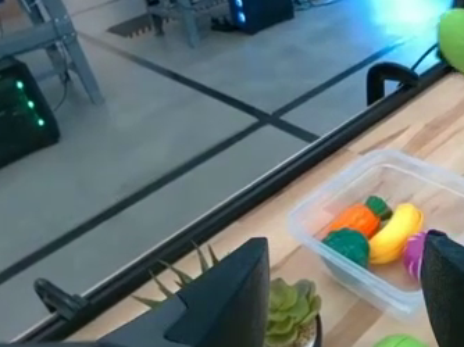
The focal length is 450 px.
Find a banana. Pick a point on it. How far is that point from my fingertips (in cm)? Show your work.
Where the fingertips would meet: pixel (342, 255), depth ≈ 11.0 cm
Banana: pixel (402, 226), depth ≈ 47.8 cm
Ahead = object depth - fingertip depth = 47.8 - 11.0 = 36.8 cm
Right of the fingertips ≈ 9.8 cm
Down from the fingertips ≈ 3.5 cm
Total distance = sqrt(ahead^2 + right^2 + down^2) = sqrt(36.8^2 + 9.8^2 + 3.5^2) = 38.2 cm
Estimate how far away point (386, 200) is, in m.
0.567
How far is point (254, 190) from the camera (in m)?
0.595
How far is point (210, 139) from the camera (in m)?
2.372
